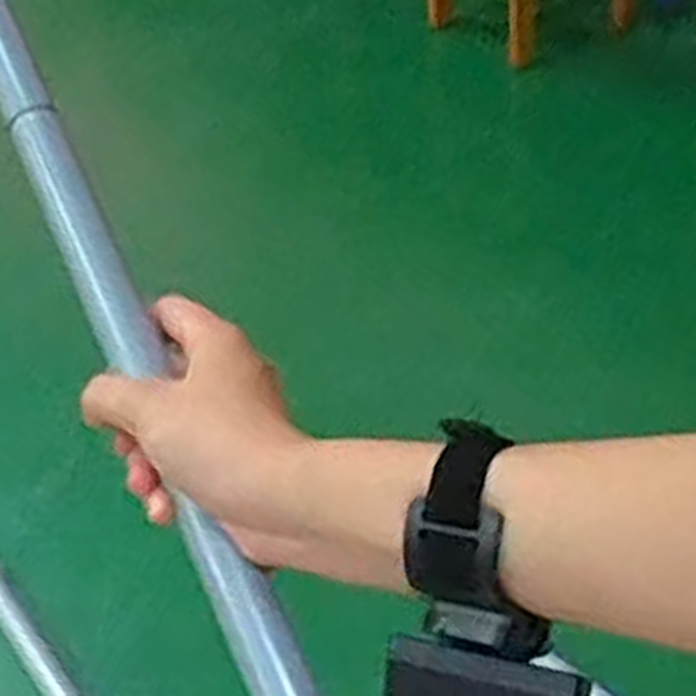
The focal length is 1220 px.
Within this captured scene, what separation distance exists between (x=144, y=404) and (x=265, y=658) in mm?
109

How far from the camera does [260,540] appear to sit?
18.59 inches

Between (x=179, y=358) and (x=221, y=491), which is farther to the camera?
(x=179, y=358)

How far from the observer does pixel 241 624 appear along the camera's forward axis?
487mm

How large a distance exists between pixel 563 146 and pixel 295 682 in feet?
5.340

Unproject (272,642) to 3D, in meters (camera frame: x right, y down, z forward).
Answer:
(-0.029, 0.113, 0.484)

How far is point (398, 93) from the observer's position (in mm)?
2108

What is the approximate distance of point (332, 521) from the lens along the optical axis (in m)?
0.444

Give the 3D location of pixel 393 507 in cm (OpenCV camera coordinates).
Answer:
(1.6, 5.5, 43.2)

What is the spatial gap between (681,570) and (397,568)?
10.5cm

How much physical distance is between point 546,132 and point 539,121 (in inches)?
0.87

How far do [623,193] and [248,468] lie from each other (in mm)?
1588

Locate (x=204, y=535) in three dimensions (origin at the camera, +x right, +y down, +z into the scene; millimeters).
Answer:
(-56, 73, 492)

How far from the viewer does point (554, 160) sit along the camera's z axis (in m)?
1.989

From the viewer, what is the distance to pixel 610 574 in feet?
1.291

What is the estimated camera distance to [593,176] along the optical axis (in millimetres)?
1962

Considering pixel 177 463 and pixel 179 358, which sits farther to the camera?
pixel 179 358

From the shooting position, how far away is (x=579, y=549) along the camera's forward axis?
0.398 metres

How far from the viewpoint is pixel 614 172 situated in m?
1.945

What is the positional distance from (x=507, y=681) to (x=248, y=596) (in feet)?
0.370
